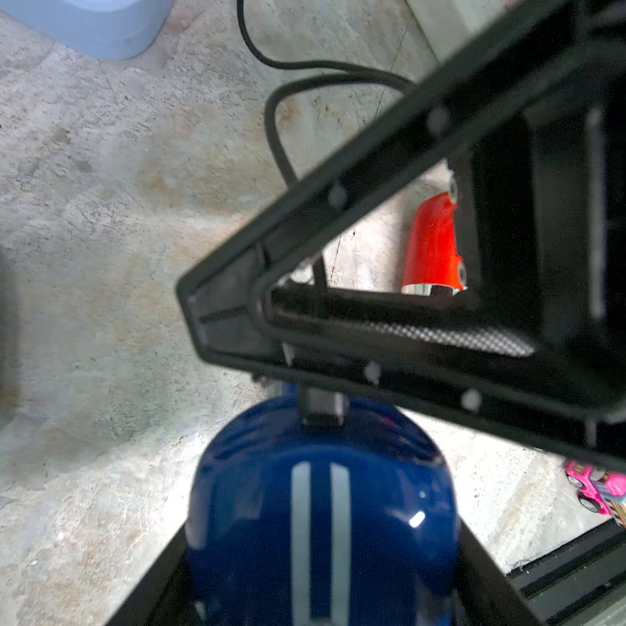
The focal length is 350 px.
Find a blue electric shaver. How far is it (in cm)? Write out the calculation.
Pixel: (321, 515)
Opposite edges: (189, 508), (456, 508)
Size in the image = 456 - 189 = 267 px
Actual size ≈ 5.4 cm
Depth = focal length · actual size / size in the image = 350 · 5.4 / 267 = 7.1 cm
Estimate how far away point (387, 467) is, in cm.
6.7
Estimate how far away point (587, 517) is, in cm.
26.2
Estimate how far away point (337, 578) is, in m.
0.067
